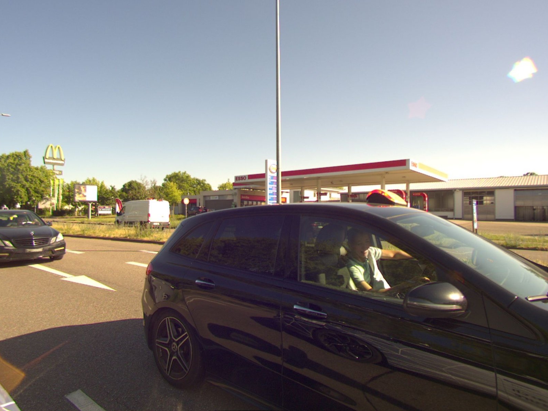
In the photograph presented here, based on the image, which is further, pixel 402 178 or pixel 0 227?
pixel 402 178

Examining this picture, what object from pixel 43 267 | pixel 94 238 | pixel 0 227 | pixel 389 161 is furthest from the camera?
pixel 389 161

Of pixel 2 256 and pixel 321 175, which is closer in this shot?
pixel 2 256

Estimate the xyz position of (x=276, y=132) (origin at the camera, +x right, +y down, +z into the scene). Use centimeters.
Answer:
(8, -237, 1136)

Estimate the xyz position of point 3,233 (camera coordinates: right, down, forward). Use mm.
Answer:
(-7237, 713, 8703)

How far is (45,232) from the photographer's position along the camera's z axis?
9.36 meters

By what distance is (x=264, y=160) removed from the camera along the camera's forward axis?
3278cm

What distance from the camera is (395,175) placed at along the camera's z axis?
128ft

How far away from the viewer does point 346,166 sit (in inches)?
1461

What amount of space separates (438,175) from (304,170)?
15965mm

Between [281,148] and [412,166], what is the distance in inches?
1011

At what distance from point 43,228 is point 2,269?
1.68 m

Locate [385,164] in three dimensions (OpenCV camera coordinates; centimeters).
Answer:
(1096, -389, 3457)

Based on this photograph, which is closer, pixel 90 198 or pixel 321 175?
pixel 321 175

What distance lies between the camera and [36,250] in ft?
28.9

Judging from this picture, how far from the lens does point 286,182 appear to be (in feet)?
150

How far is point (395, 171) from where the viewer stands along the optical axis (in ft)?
117

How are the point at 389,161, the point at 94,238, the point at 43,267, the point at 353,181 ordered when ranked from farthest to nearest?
1. the point at 353,181
2. the point at 389,161
3. the point at 94,238
4. the point at 43,267

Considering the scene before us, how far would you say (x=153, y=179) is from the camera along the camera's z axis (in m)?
48.1

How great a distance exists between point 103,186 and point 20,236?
6816 centimetres

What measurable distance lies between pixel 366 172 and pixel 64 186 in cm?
6937

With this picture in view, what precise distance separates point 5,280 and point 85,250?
549 centimetres

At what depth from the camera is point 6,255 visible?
8.33m
